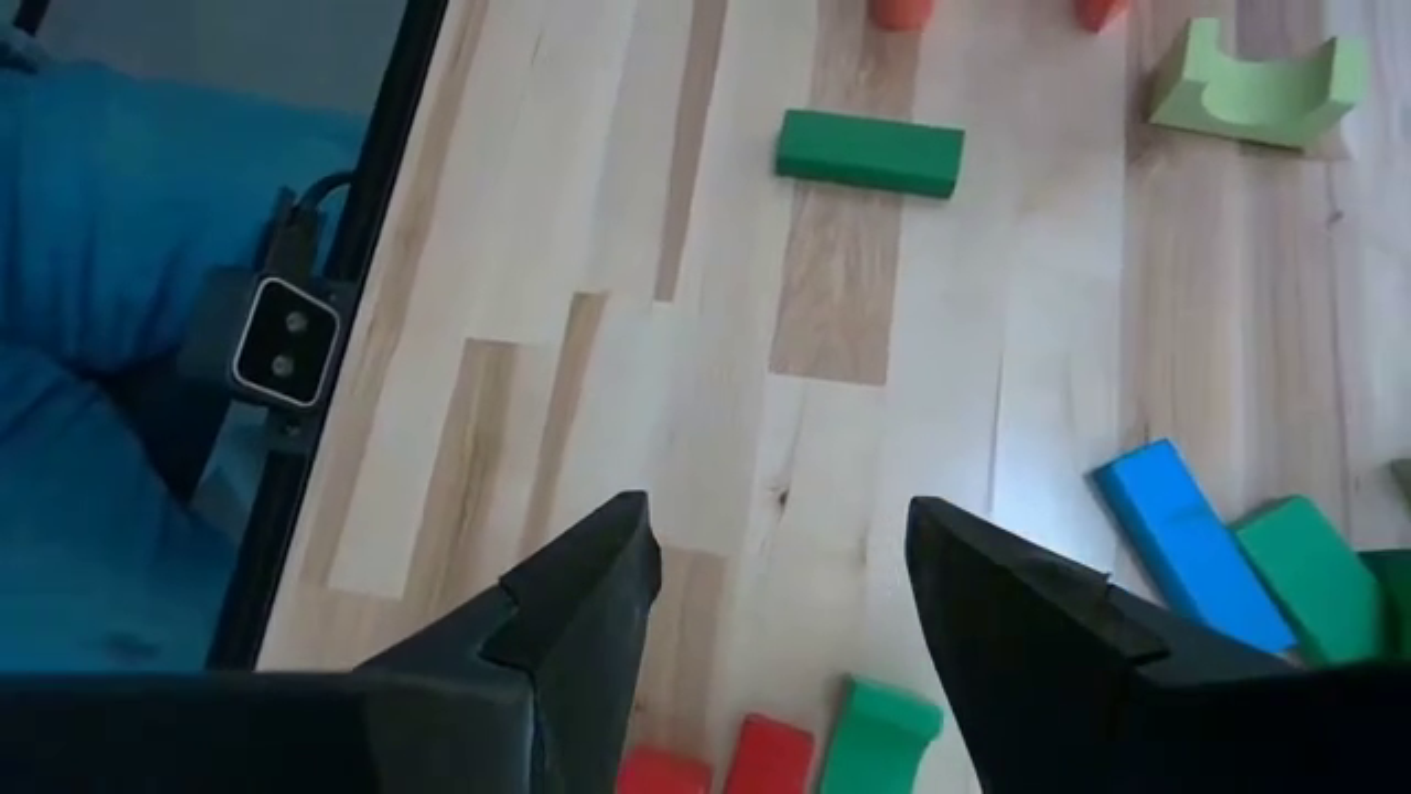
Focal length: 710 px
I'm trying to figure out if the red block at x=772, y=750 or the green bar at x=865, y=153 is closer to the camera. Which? the red block
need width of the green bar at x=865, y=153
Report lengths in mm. approx. 27 mm
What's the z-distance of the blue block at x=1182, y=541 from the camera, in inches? approx. 9.4 in
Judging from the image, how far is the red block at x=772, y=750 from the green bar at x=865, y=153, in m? approx. 0.230 m
